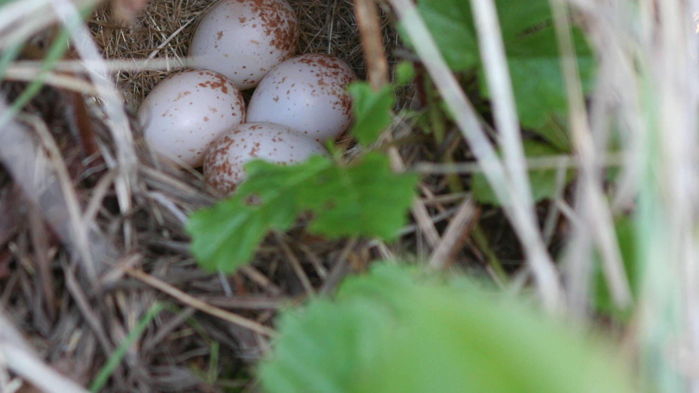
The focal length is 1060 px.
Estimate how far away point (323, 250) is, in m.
0.11
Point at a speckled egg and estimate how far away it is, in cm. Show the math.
Pixel: (254, 148)
Endpoints: (203, 166), (309, 136)
Span in pixels = sqrt((309 - 203)^2 + (166 - 136)^2) = 110 px
True span ≈ 1.6 cm
Depth = focal length * true span / span in pixels = 1060 * 1.6 / 110 = 15.4 cm
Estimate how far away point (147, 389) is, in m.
0.10
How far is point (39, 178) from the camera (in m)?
0.10
